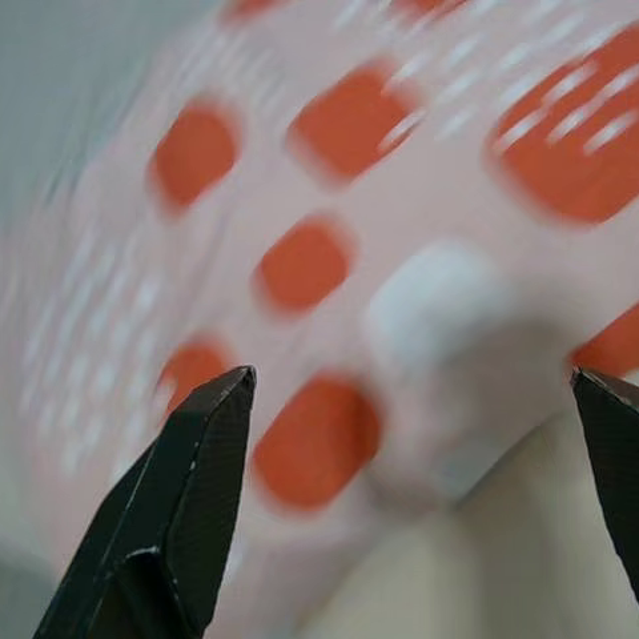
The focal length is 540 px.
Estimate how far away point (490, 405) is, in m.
0.199
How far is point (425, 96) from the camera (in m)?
0.207
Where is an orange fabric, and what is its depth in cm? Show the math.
Position in the image: (324, 435)
Endpoints: (270, 491), (365, 396)
Size in pixels = sqrt((365 - 270)^2 + (491 - 396)^2) = 134 px
Actual size ≈ 5.1 cm
Depth = focal length * actual size / size in pixels = 540 * 5.1 / 134 = 20.6 cm
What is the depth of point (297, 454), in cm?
20.3
